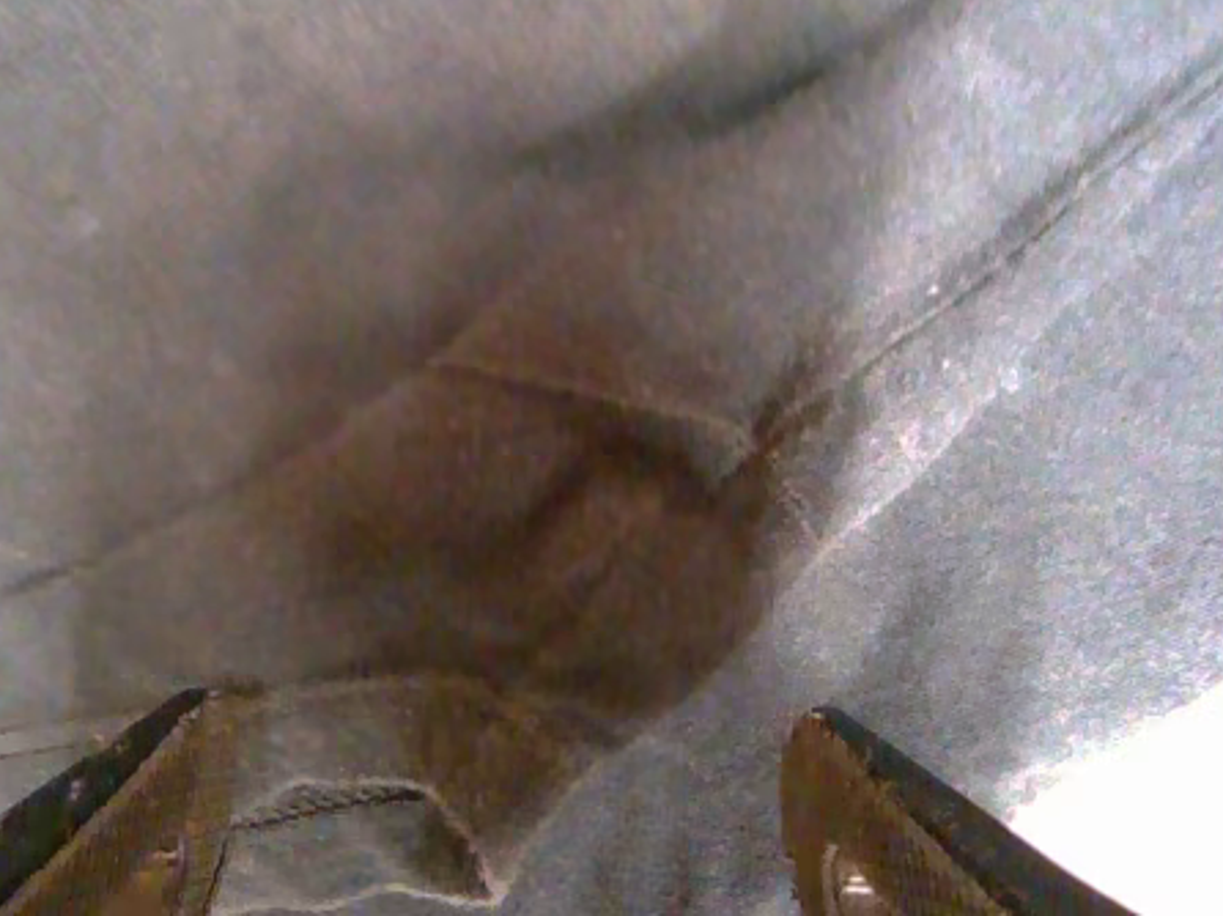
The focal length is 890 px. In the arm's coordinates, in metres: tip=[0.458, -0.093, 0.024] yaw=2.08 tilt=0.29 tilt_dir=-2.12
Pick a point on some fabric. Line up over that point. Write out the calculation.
Fabric: at (577, 344)
Where the gripper would land: (537, 631)
Offset right in the picture ≈ 0.005 m
Offset up in the picture ≈ 0.040 m
Picture right, in the arm's axes = (cos(yaw), sin(yaw)) = (cos(2.08), sin(2.08)) = (-0.487, 0.873)
Picture up, in the arm's axes = (-sin(yaw), cos(yaw)) = (-0.873, -0.487)
Move = offset right × picture right + offset up × picture up = 0.005 × (-0.487, 0.873) + 0.040 × (-0.873, -0.487) = (-0.037, -0.015) m
Target = tip + move = (0.458, -0.093) + (-0.037, -0.015) = (0.421, -0.108) m
Length of the move = √((-0.037)² + (-0.015)²) = 0.040 m
Lined up before the move (within 0.02 m)? 0.040 ≥ 0.02, so no
